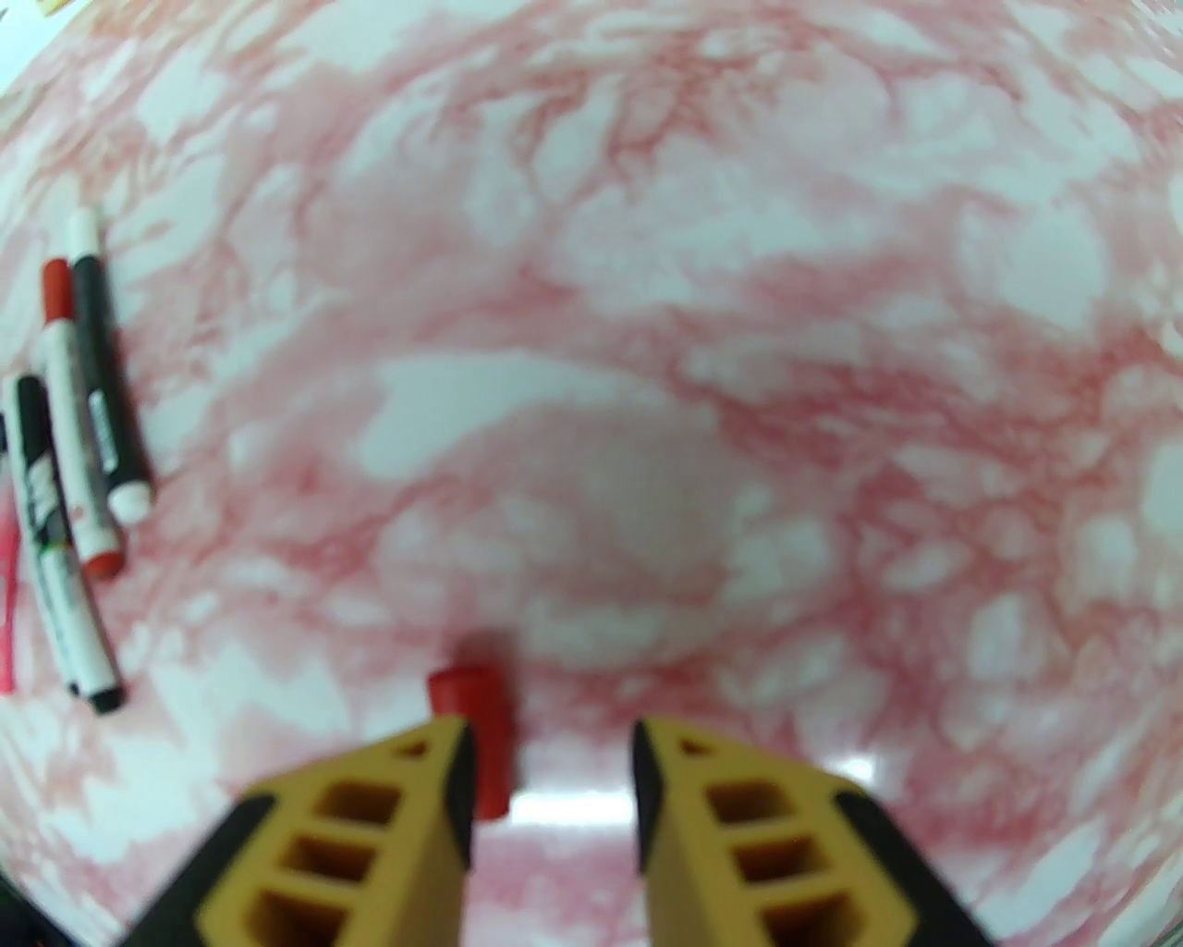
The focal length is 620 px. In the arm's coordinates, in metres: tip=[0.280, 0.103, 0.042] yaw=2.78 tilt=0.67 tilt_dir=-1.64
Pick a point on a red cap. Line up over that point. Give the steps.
Red cap: at (474, 692)
Where the gripper would land: (609, 691)
Error right in the image ≈ -0.027 m
Error up in the image ≈ 0.001 m
Image right, in the arm's axes = (cos(yaw), sin(yaw)) = (cos(2.78), sin(2.78)) = (-0.935, 0.354)
Image up, in the arm's axes = (-sin(yaw), cos(yaw)) = (-0.354, -0.935)
Move = error right × image right + error up × image up = -0.027 × (-0.935, 0.354) + 0.001 × (-0.354, -0.935) = (0.025, -0.010) m
New position = tip + move = (0.280, 0.103) + (0.025, -0.010) = (0.305, 0.093) m
Length of the move = √(0.025² + (-0.010)²) = 0.027 m
Already lined up (within 0.02 m)? 0.027 ≥ 0.02, so no
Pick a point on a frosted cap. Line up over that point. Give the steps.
Frosted cap: at (84, 238)
Where the gripper would land: (609, 691)
Error right in the image ≈ -0.206 m
Error up in the image ≈ 0.149 m
Image right, in the arm's axes = (cos(yaw), sin(yaw)) = (cos(2.78), sin(2.78)) = (-0.935, 0.354)
Image up, in the arm's axes = (-sin(yaw), cos(yaw)) = (-0.354, -0.935)
Move = error right × image right + error up × image up = -0.206 × (-0.935, 0.354) + 0.149 × (-0.354, -0.935) = (0.140, -0.212) m
New position = tip + move = (0.280, 0.103) + (0.140, -0.212) = (0.420, -0.109) m
Length of the move = √(0.140² + (-0.212)²) = 0.254 m
Already lined up (within 0.02 m)? 0.254 ≥ 0.02, so no
